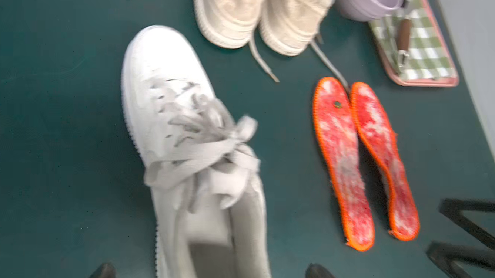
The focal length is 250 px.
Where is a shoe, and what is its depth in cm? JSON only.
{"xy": [193, 179], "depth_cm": 16.3}
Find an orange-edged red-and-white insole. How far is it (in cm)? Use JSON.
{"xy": [374, 126], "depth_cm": 39.0}
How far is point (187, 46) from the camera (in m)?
0.262
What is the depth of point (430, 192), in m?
0.409
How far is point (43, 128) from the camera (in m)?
0.235
